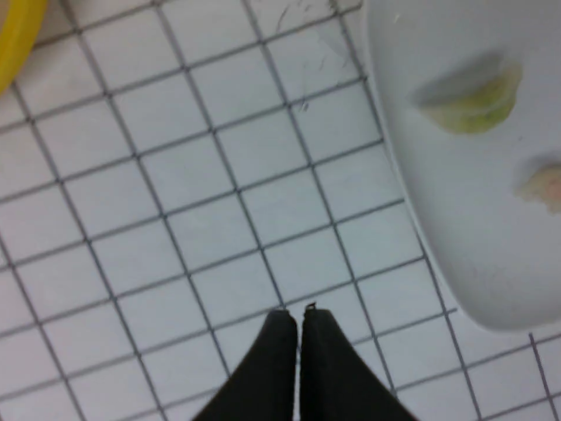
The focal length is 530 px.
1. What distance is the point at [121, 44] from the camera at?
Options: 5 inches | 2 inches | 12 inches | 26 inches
12 inches
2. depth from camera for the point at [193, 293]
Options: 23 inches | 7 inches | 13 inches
13 inches
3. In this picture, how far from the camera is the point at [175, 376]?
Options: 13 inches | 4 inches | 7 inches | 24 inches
13 inches
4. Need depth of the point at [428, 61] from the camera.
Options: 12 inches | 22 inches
12 inches
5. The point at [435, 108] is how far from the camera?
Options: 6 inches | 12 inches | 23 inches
12 inches
